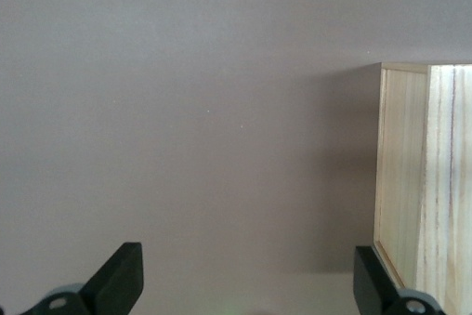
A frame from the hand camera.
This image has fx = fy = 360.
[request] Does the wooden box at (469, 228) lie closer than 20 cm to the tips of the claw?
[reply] No
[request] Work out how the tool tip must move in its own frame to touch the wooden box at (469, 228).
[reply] Right: 26.6 cm, down: 9.0 cm, forward: 29.2 cm
